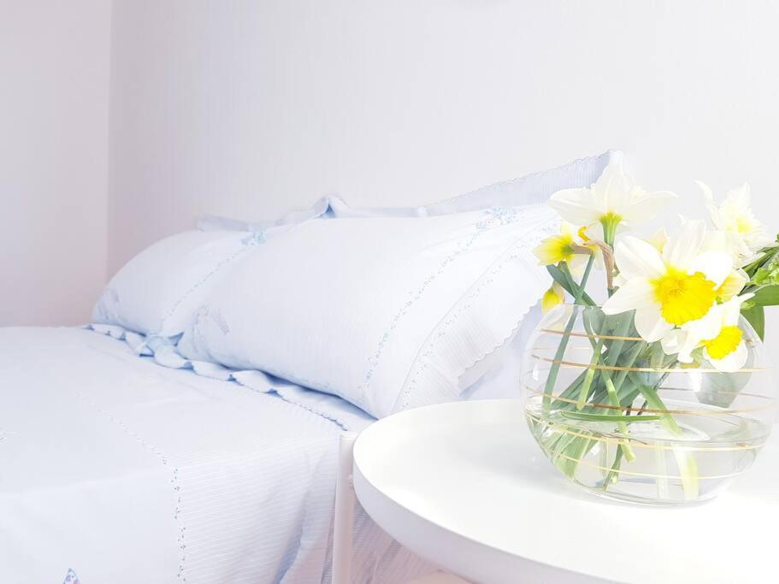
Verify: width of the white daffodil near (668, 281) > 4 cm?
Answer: yes
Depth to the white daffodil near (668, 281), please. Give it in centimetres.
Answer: 82.5 cm
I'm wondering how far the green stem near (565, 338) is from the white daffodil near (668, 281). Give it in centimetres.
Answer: 10.5 cm
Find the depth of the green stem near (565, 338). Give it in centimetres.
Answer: 89.3 cm
